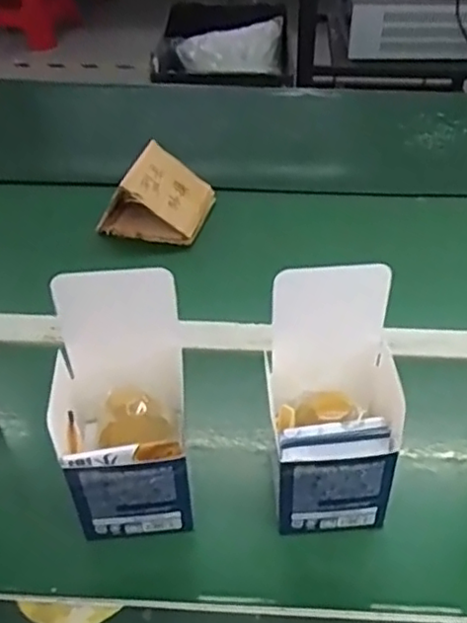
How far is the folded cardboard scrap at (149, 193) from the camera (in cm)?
79.2
